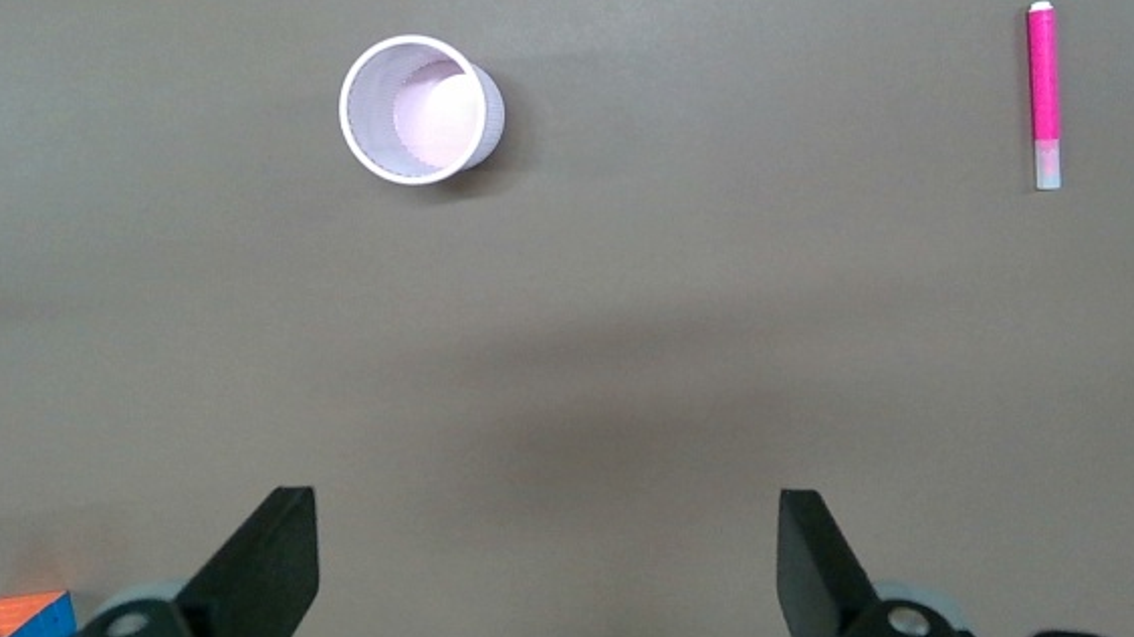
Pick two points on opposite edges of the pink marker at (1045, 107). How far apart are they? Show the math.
Physical size ≈ 13.1 cm
Opposite edges: (1040, 0), (1050, 188)
Size in pixels = sqrt((1050 - 1040)^2 + (188 - 0)^2) = 188 px
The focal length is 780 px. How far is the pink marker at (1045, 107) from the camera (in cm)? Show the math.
Depth = focal length * physical size / size in pixels = 780 * 13.1 / 188 = 54.4 cm
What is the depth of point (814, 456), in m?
0.585
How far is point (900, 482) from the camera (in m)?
0.585
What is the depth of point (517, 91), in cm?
56.5
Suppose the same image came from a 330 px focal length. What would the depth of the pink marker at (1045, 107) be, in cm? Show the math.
Depth = focal length * physical size / size in pixels = 330 * 13.1 / 188 = 23.0 cm
